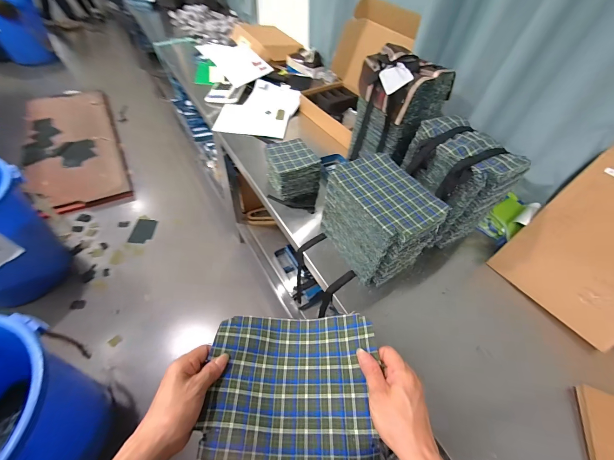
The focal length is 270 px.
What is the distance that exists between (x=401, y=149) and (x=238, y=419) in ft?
2.809

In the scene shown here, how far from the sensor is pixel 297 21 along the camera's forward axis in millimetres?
1906

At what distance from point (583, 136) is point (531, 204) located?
0.702 feet

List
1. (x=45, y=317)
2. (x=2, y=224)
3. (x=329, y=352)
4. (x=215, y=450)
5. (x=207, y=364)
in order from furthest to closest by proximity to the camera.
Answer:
(x=45, y=317)
(x=2, y=224)
(x=329, y=352)
(x=207, y=364)
(x=215, y=450)

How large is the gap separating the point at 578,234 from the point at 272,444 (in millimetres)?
905

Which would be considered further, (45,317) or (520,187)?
(45,317)

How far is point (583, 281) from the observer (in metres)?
0.718

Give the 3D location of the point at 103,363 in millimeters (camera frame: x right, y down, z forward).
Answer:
(-982, 645, 1300)

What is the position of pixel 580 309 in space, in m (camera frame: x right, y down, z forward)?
(0.723, 0.210, 0.712)

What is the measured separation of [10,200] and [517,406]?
1.975m

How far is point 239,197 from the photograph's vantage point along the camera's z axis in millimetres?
1544

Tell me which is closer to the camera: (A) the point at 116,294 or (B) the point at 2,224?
(B) the point at 2,224

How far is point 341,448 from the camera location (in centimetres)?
33.1

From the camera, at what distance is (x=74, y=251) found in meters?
1.628

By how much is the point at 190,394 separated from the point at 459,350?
2.064ft

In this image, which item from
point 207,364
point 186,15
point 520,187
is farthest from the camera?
point 186,15

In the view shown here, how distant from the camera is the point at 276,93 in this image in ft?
4.196

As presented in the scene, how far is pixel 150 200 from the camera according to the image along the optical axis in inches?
82.65

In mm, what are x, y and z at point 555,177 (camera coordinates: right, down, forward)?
(744, -158, 808)

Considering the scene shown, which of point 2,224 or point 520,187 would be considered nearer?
point 520,187

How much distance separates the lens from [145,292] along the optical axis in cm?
153.4

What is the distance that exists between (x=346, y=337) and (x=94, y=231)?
206.9 centimetres

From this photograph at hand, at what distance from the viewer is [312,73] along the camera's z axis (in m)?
1.425
